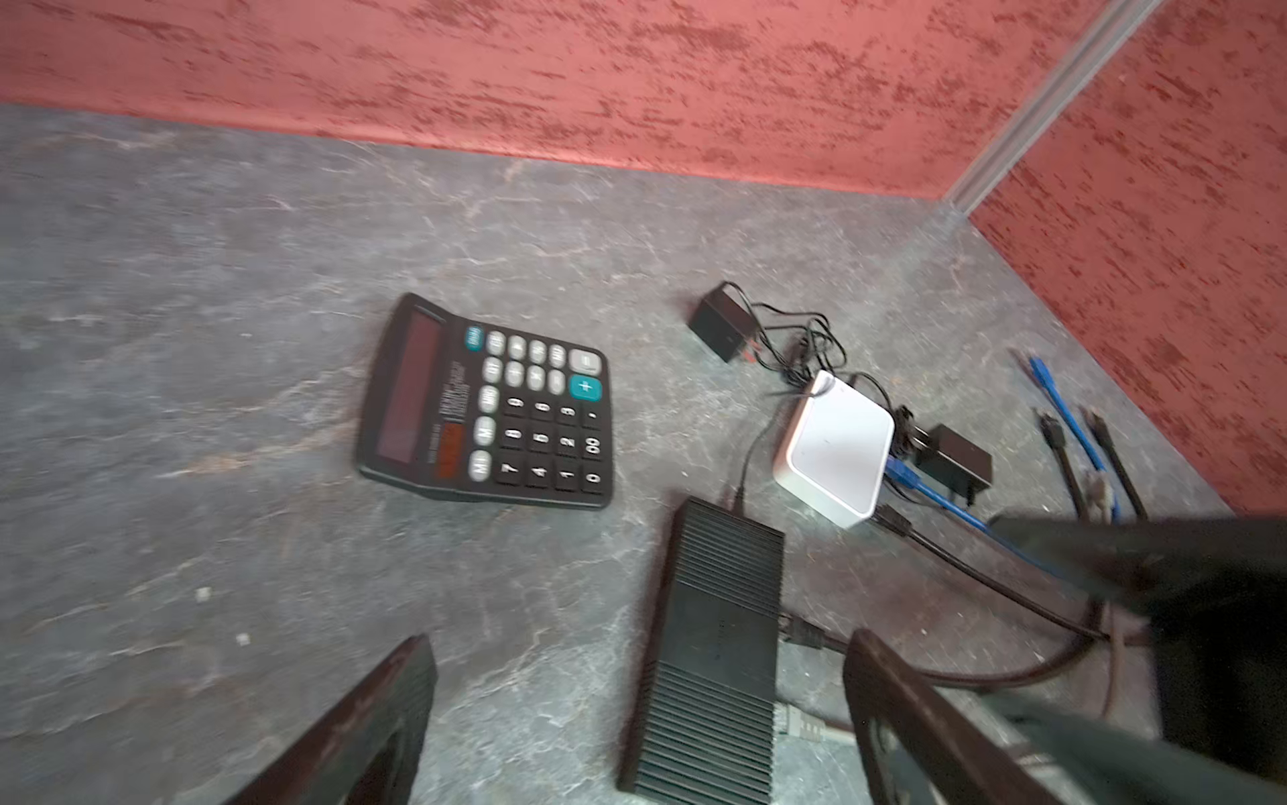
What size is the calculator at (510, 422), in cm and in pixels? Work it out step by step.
Physical size ≈ 14.5 cm
Edge pixels: (369, 380), (611, 452)
Apparent size = √((611 - 369)² + (452 - 380)²) = 252 px
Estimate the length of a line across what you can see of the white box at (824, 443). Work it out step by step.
Physical size ≈ 7.5 cm
Edge pixels: (790, 422), (881, 478)
Apparent size = √((881 - 790)² + (478 - 422)²) = 107 px
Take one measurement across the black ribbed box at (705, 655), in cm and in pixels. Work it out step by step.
Physical size ≈ 6.9 cm
Edge pixels: (649, 644), (775, 670)
Apparent size = √((775 - 649)² + (670 - 644)²) = 129 px
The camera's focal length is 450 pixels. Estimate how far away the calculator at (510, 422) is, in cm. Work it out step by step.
Distance from the camera = focal length · physical size / apparent size = 450 · 14.5 / 252 = 25.9 cm
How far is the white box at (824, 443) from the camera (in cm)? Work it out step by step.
Distance from the camera = focal length · physical size / apparent size = 450 · 7.5 / 107 = 31.5 cm
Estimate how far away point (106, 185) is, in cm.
31.8
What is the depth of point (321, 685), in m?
0.21
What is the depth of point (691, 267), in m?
0.45
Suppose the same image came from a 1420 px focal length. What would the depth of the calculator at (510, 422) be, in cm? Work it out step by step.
Distance from the camera = focal length · physical size / apparent size = 1420 · 14.5 / 252 = 81.7 cm
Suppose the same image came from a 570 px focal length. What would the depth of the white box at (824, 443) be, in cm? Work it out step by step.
Distance from the camera = focal length · physical size / apparent size = 570 · 7.5 / 107 = 40.0 cm
